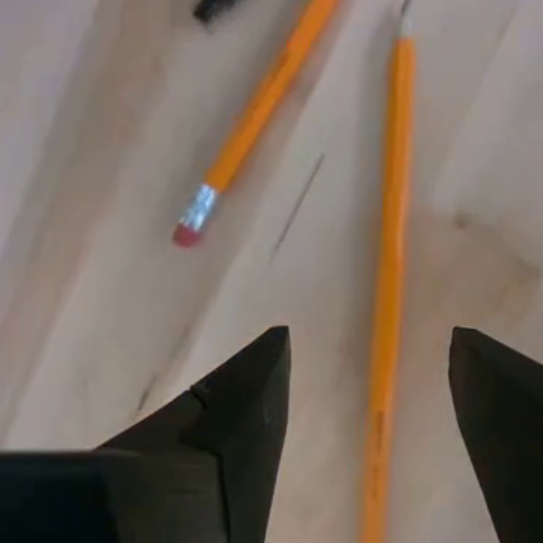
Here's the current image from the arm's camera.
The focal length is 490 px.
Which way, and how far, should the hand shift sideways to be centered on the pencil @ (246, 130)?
Left: 0.036 m.

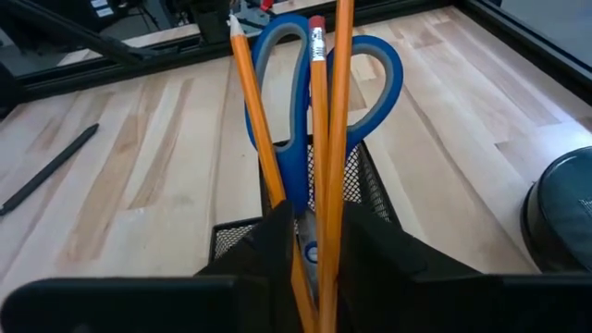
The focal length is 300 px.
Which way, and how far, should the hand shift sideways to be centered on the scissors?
Left: 0.012 m.

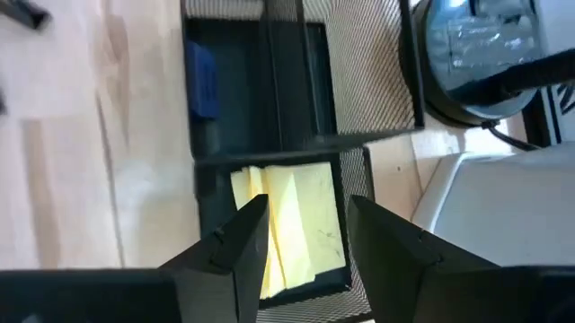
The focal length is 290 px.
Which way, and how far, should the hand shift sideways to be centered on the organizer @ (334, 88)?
Right: 0.027 m.

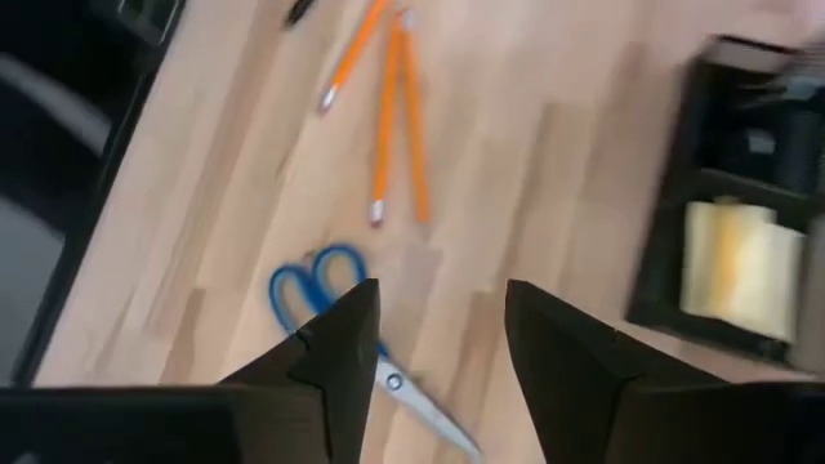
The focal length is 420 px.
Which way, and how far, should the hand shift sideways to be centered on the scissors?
Left: 0.022 m.

